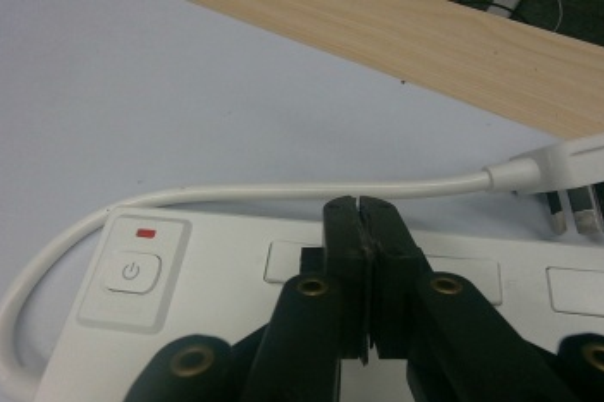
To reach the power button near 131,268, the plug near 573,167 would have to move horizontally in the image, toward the left.
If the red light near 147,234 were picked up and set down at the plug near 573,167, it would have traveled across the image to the right.
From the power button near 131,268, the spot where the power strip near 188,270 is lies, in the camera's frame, 1.9 centimetres right, 0.1 centimetres down and 0.0 centimetres back.
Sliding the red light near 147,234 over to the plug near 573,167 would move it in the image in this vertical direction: up.
